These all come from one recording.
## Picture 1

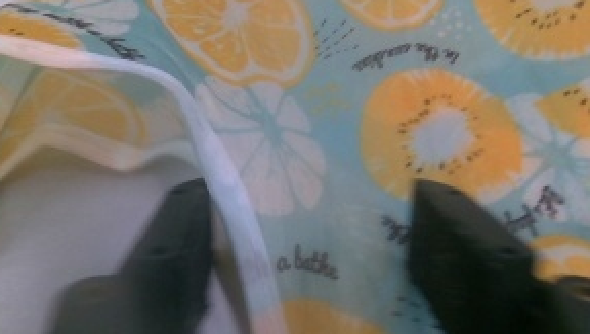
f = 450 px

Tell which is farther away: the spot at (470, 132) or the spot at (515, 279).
The spot at (470, 132)
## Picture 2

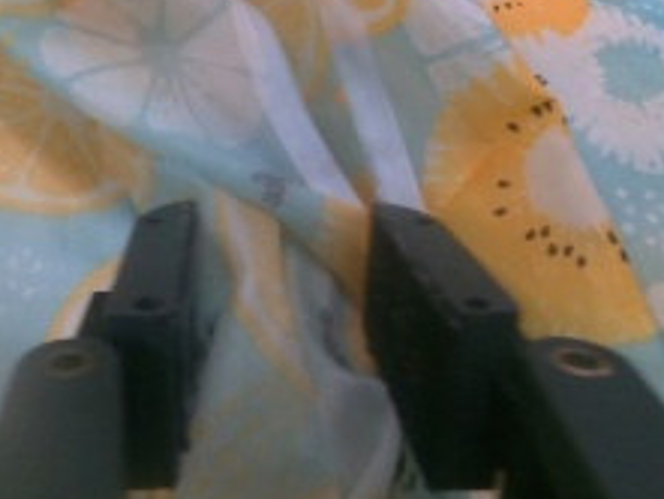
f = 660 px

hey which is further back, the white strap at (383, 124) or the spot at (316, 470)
The white strap at (383, 124)
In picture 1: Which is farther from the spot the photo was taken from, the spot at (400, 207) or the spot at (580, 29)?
The spot at (580, 29)
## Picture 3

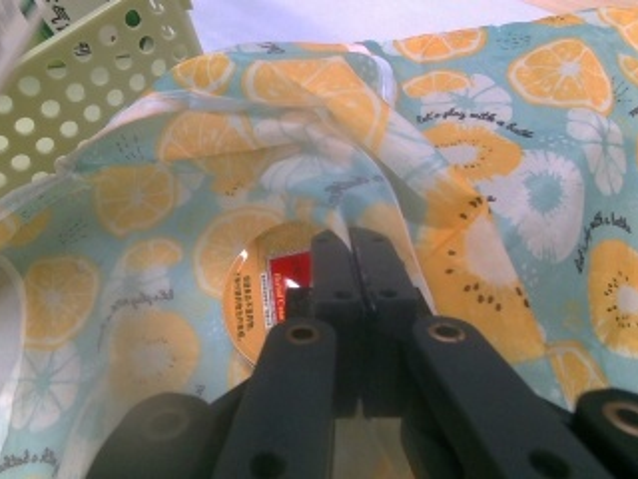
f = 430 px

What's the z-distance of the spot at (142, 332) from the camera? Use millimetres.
206 mm
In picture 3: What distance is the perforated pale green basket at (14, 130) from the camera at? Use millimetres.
208 mm
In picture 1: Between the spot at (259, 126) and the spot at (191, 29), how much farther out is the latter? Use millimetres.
28 mm
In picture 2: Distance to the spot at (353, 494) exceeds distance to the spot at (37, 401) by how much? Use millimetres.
27 mm
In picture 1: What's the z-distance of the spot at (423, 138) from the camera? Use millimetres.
118 mm
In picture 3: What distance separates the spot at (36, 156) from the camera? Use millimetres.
223 mm
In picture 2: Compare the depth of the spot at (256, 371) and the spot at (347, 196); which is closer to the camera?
The spot at (256, 371)
